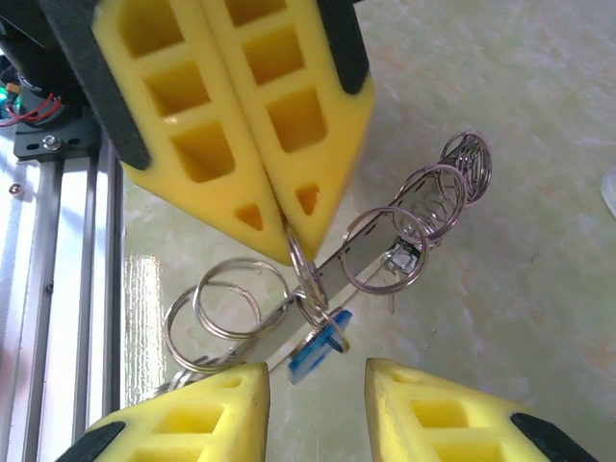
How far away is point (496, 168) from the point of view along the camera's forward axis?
35.1cm

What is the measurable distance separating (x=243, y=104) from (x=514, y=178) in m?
0.345

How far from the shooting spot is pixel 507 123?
377 mm

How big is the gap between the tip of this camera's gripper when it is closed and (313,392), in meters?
0.186

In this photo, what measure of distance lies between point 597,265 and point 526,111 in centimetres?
17.1

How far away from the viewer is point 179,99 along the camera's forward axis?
2.89 inches

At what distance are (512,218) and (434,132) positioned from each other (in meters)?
0.110

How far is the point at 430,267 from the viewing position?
30.7 cm

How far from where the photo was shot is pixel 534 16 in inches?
17.85

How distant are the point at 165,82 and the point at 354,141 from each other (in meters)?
0.037

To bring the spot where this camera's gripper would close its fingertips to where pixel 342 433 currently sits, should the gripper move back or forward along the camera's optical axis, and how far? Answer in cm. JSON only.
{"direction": "forward", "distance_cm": 15.9}

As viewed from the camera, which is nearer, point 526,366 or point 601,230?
point 526,366

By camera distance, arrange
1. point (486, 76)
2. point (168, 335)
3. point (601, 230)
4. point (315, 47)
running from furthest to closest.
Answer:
point (486, 76) > point (601, 230) > point (168, 335) > point (315, 47)

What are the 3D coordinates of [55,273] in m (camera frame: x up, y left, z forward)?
(-0.033, 0.202, 0.294)

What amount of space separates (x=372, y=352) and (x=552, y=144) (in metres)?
0.278

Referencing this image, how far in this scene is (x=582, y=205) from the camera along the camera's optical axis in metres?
0.338

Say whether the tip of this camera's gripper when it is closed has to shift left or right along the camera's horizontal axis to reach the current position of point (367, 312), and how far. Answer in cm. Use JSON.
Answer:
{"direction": "right", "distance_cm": 4.2}

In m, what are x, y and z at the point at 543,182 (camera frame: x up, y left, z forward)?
(0.046, -0.218, 0.348)

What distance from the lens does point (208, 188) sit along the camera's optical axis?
74mm

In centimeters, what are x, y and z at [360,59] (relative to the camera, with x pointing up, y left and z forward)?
(3.2, -0.9, 6.9)

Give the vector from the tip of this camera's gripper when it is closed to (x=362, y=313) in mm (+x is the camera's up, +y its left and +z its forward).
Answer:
(-26, -38, 195)

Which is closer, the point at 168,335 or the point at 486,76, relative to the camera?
the point at 168,335

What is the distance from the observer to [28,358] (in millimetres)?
265

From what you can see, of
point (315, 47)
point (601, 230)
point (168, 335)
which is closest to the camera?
point (315, 47)

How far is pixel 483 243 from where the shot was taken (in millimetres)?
317

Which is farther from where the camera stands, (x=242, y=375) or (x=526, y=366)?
(x=526, y=366)

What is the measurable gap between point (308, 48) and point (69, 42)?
43mm
